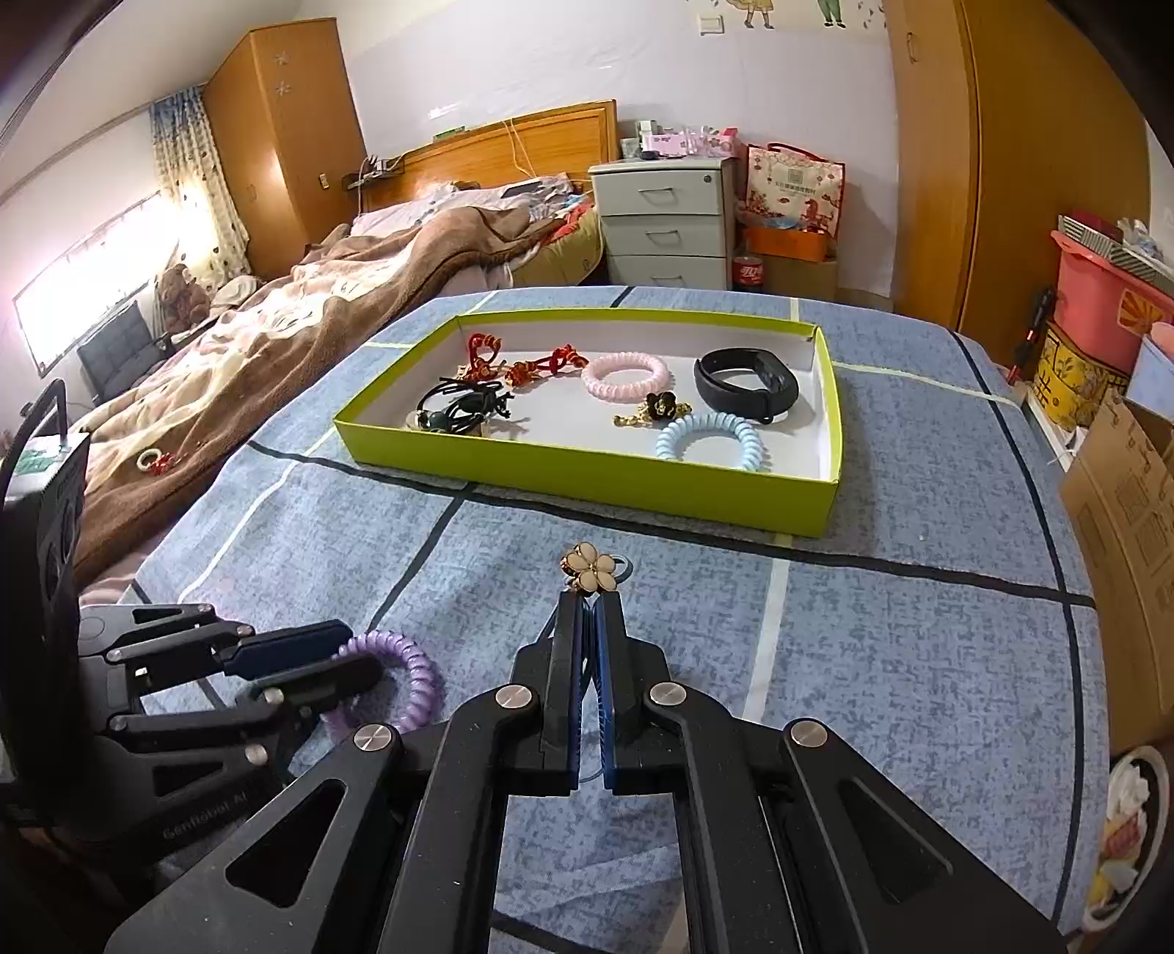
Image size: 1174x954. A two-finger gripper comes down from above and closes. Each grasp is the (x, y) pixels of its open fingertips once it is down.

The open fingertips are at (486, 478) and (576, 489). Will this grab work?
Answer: No

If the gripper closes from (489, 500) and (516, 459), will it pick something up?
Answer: Yes

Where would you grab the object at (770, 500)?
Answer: [[792, 417], [858, 431]]

